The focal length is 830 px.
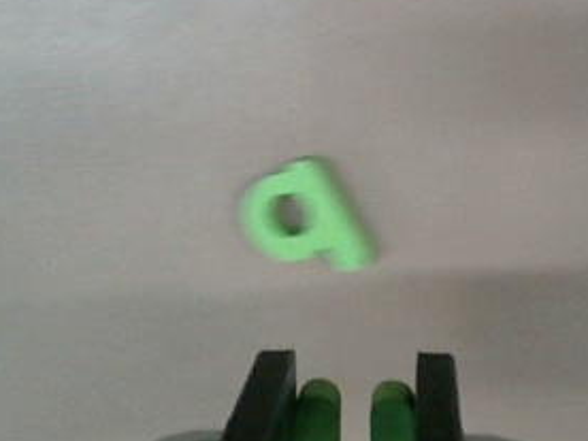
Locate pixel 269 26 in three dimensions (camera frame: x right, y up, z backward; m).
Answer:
(-0.006, 0.051, -0.217)

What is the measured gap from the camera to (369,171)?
222mm

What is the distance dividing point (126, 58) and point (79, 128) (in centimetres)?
2.4

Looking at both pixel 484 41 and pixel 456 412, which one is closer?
pixel 456 412

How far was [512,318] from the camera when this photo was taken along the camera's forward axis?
0.737ft

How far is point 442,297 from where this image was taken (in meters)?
0.227

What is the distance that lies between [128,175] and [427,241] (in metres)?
0.083

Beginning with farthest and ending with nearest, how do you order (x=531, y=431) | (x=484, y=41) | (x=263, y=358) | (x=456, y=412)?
1. (x=531, y=431)
2. (x=484, y=41)
3. (x=263, y=358)
4. (x=456, y=412)

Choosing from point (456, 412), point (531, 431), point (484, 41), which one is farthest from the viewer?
point (531, 431)

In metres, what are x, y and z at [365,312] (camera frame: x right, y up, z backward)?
(0.020, -0.025, -0.231)

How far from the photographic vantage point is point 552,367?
22.6 centimetres

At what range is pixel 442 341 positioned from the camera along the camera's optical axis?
0.230m

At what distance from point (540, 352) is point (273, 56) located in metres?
0.108

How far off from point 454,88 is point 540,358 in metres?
0.078

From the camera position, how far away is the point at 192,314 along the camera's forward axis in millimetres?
240

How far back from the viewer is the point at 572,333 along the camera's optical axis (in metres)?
0.223

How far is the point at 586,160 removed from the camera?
0.211 meters

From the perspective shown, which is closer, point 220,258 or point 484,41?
point 484,41

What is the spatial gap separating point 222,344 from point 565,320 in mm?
95

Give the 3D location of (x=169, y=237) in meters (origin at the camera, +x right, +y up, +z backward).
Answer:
(-0.033, -0.004, -0.236)

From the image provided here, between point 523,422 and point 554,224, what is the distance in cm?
5.7

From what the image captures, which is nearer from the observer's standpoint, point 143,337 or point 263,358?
point 263,358

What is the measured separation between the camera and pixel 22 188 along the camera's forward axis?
239mm
